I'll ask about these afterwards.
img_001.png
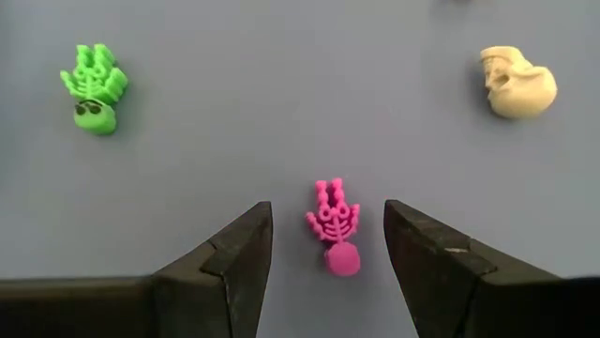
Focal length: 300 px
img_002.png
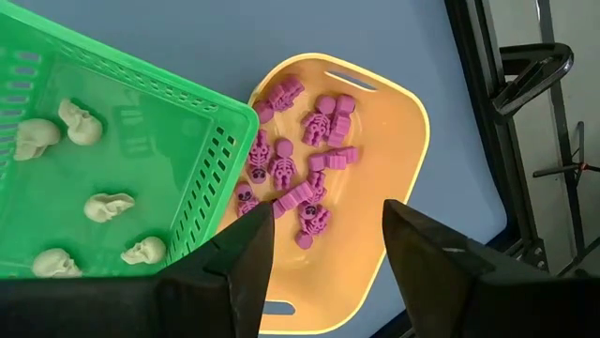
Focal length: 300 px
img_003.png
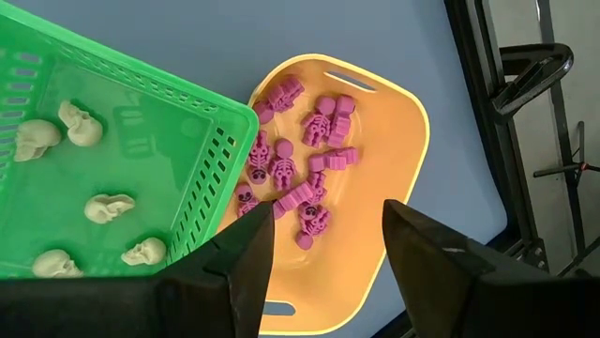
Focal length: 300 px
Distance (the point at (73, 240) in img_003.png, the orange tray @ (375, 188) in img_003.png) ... 188 mm.
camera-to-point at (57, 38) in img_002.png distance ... 111 mm.
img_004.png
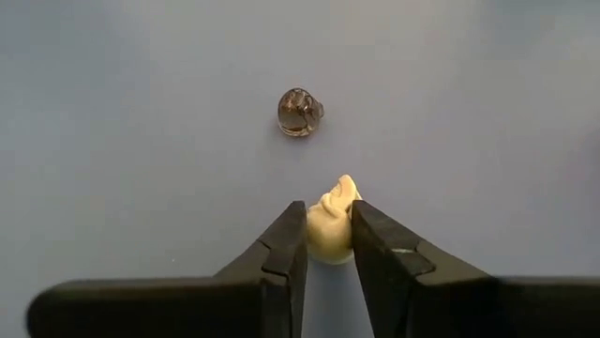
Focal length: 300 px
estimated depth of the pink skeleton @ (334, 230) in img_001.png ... 108 mm.
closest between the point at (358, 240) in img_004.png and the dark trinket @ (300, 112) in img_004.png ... The point at (358, 240) in img_004.png.
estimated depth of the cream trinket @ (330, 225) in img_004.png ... 99 mm.
